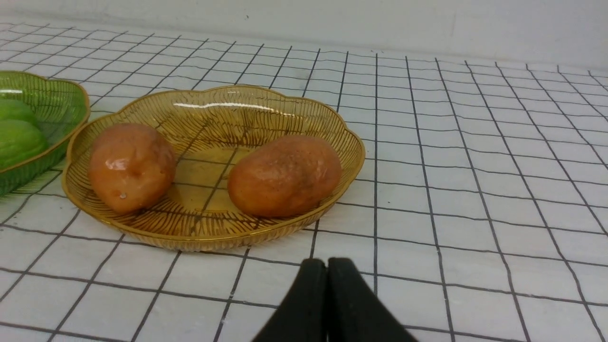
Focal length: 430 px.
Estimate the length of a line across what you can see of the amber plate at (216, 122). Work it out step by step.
Actual size ≈ 24.3 cm
Edges: (62, 180), (364, 156)
Apparent size = √((364 - 62)² + (180 - 156)²) = 303 px
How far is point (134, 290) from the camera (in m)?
0.29
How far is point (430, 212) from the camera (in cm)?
38.2
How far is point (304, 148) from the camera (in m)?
0.34
